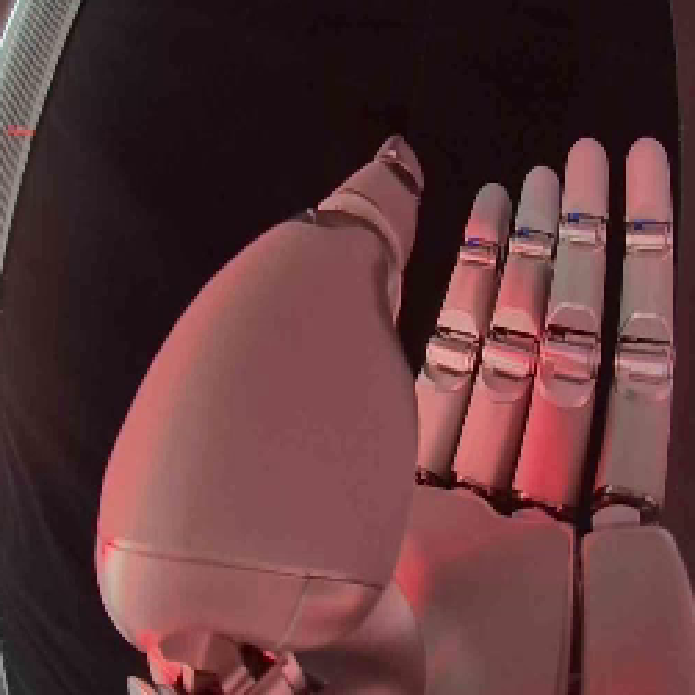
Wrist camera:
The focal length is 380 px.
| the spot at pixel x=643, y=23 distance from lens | 0.429 m |
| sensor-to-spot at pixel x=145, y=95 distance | 0.771 m |
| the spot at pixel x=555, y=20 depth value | 0.493 m |
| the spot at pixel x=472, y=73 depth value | 0.546 m |
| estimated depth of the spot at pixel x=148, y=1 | 0.794 m |
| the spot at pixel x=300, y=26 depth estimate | 0.644 m |
